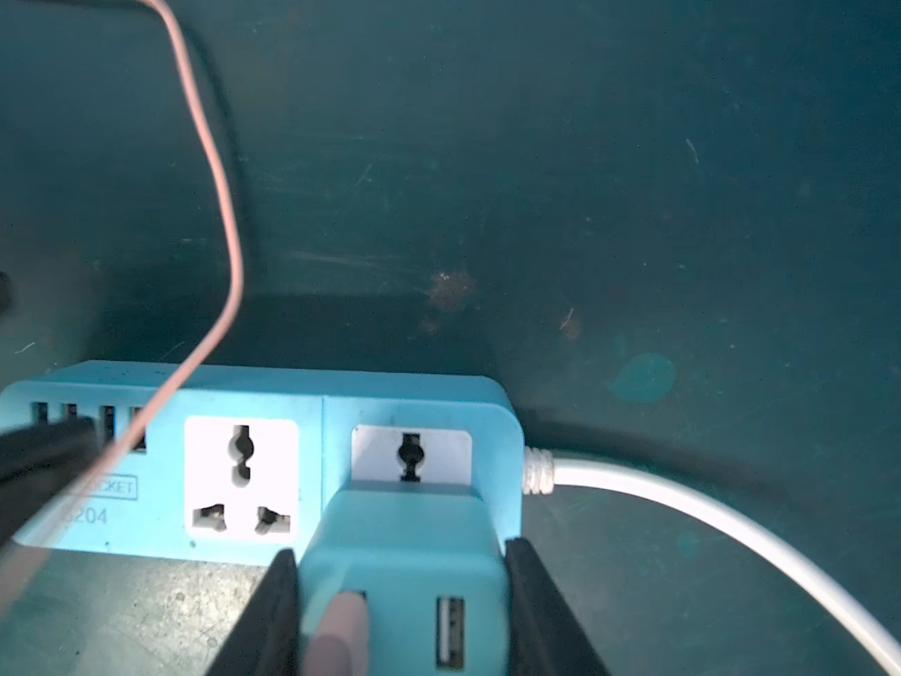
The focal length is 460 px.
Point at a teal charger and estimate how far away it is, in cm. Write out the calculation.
Position in the image: (405, 608)
Edge pixels: (301, 596), (508, 594)
Size in the image = √((508 - 301)² + (596 - 594)²) = 207 px
Real size ≈ 3.7 cm
Depth = focal length × real size / size in the image = 460 × 3.7 / 207 = 8.2 cm
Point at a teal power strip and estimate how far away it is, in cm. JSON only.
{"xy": [440, 395], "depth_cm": 13.5}
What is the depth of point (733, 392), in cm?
15.2
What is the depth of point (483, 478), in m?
0.127
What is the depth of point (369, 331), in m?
0.161
